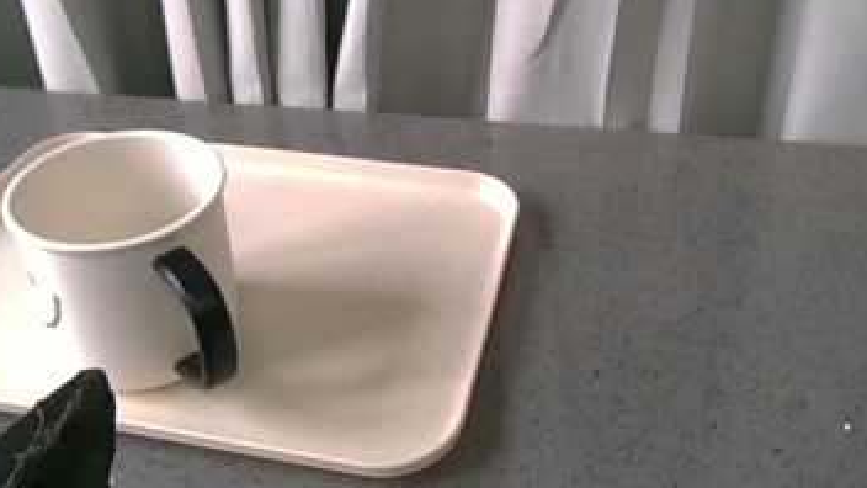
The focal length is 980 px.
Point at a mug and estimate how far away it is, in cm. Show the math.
Location: (114, 220)
Endpoints: (108, 135), (131, 390)
Size in pixels = √((131 − 108)² + (390 − 135)²) = 256 px
True size ≈ 11.7 cm
Depth = focal length × true size / size in pixels = 980 × 11.7 / 256 = 44.8 cm
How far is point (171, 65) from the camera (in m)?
0.696
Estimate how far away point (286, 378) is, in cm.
44.5
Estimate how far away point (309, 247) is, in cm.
53.2
